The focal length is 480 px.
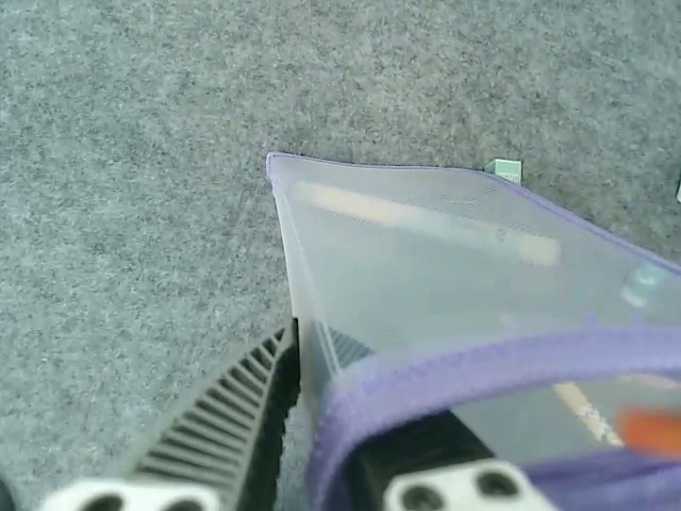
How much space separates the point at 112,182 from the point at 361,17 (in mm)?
175

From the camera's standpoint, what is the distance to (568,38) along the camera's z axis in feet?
0.999

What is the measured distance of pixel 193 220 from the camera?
27.1cm

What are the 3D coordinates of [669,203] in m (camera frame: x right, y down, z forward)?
(0.207, -0.032, 0.301)

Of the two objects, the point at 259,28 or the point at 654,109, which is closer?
the point at 259,28

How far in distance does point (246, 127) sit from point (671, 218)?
26.7 centimetres

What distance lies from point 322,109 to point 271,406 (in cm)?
21.8

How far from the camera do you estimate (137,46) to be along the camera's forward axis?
277 millimetres

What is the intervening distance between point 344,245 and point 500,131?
0.132 m

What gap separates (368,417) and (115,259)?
222 mm

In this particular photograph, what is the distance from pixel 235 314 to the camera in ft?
0.880

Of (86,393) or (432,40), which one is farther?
(432,40)

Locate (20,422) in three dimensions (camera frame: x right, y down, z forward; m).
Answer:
(-0.167, 0.087, 0.252)

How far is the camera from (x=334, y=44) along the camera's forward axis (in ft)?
0.947

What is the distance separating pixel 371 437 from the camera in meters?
0.086

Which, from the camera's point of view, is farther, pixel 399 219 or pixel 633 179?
pixel 633 179

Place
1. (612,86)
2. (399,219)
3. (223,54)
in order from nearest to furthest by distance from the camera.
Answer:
1. (399,219)
2. (223,54)
3. (612,86)

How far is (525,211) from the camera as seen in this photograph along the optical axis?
27.0cm

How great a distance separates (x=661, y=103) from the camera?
0.307 meters

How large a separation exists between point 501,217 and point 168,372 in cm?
20.0

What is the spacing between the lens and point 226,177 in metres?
0.275

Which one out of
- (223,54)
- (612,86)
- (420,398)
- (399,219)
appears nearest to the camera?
(420,398)

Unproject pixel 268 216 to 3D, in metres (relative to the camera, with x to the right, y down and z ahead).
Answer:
(-0.040, -0.022, 0.276)
